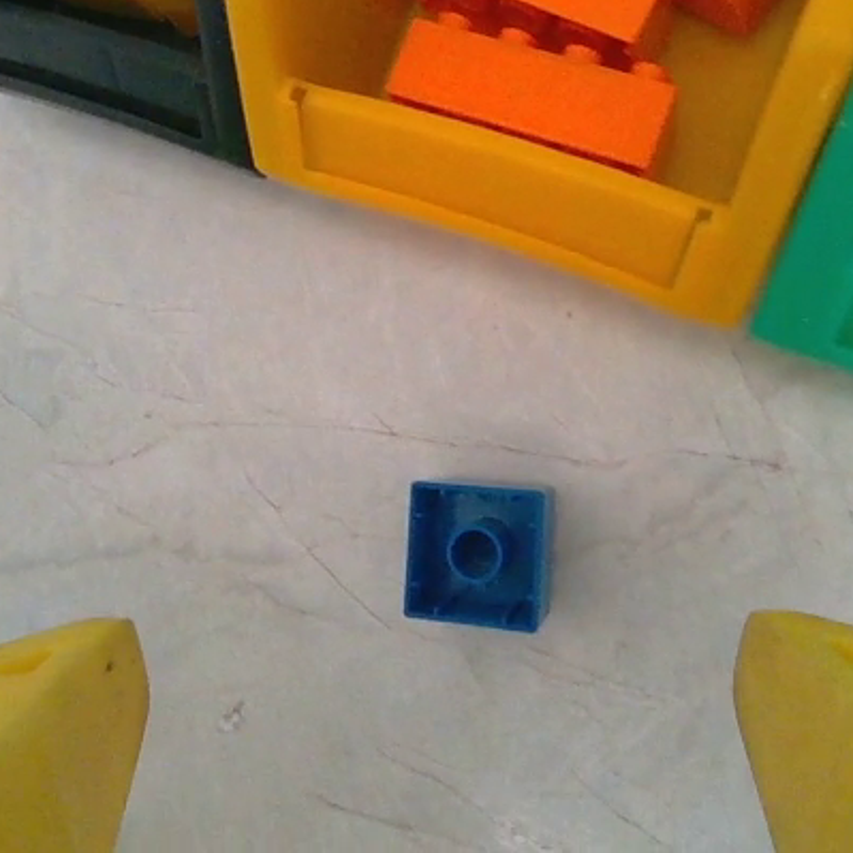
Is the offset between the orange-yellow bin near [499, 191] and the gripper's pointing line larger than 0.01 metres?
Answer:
yes
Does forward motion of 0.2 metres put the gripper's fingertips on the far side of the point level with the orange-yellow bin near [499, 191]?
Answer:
yes
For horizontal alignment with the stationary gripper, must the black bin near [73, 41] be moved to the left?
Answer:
no
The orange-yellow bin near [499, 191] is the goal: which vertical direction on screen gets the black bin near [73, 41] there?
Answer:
down
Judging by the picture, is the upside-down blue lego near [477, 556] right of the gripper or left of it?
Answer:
right
